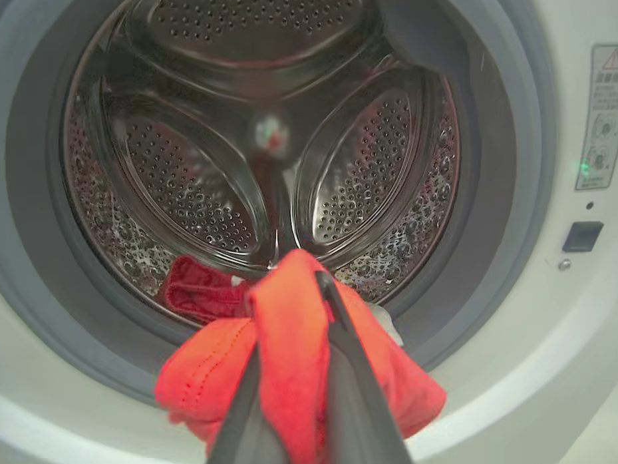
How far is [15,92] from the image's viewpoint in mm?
128

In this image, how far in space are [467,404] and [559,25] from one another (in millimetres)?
261

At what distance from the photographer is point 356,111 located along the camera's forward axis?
0.454 meters

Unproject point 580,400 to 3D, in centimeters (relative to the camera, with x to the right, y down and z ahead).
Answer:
(21.5, 13.4, 25.9)

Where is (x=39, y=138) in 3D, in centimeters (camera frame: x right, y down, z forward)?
(-13.9, -4.8, 16.0)

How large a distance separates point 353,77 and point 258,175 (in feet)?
0.642

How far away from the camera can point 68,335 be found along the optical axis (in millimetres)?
191

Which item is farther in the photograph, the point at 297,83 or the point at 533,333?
the point at 297,83

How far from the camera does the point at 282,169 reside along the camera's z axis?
0.493m

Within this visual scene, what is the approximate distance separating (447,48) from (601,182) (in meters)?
0.119

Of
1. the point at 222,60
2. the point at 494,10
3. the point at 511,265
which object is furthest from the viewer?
the point at 222,60

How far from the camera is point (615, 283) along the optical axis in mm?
209

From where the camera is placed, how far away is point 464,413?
0.264m

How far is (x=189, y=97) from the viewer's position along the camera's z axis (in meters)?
0.447

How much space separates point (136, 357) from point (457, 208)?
239 millimetres

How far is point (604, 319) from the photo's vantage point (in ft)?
0.714

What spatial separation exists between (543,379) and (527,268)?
0.313ft

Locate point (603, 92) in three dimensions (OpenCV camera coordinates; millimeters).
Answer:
(150, -71, 161)

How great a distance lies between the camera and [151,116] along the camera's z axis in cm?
44.9

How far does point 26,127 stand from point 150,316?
0.538ft

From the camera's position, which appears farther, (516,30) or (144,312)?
(144,312)

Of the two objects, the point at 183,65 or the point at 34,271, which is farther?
the point at 183,65

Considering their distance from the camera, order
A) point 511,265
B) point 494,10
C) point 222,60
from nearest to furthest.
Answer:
point 494,10 → point 511,265 → point 222,60
